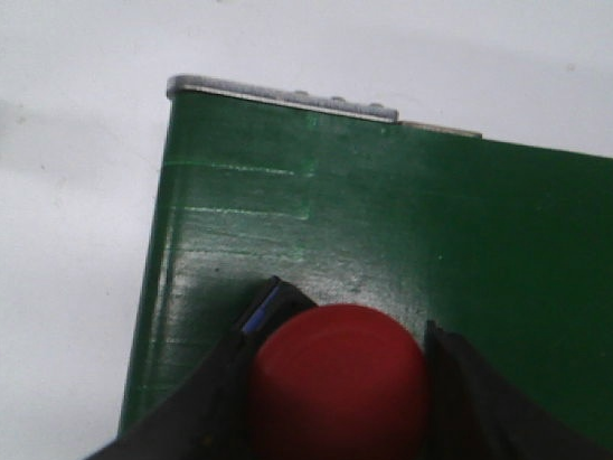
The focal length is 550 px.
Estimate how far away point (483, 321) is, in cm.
19.5
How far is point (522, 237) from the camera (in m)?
0.201
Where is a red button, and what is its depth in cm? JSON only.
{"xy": [338, 409], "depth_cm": 10.6}
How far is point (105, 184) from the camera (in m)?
0.247
